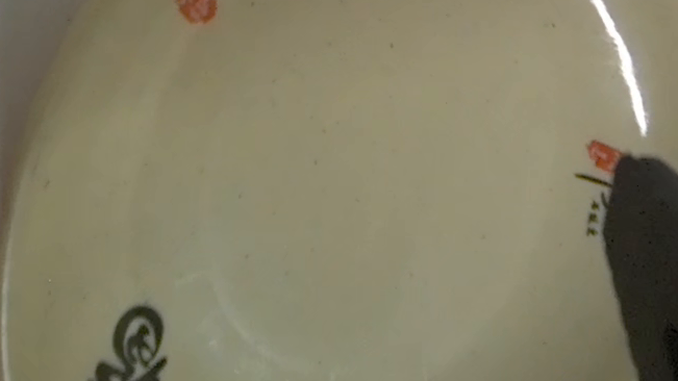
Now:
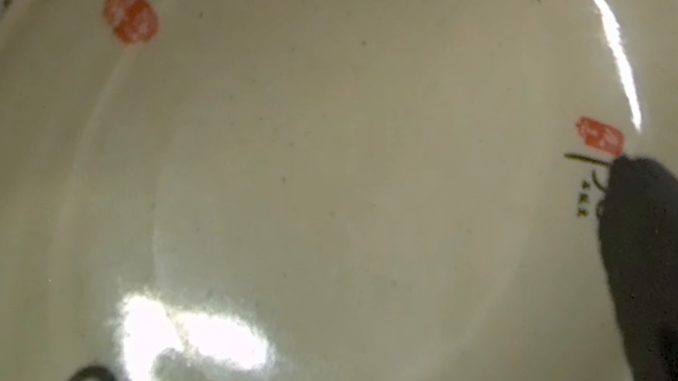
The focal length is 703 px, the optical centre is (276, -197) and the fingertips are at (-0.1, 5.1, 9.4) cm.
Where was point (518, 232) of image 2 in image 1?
[528, 243]
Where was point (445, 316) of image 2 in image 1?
[457, 313]
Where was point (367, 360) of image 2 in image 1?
[383, 343]
